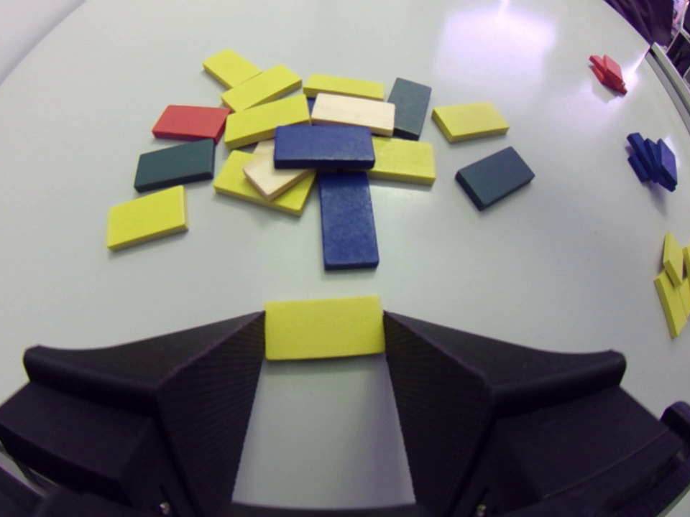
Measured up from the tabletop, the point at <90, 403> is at 2.6 inches.
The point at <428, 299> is 0.0 inches above the tabletop.
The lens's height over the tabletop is 4.7 inches.
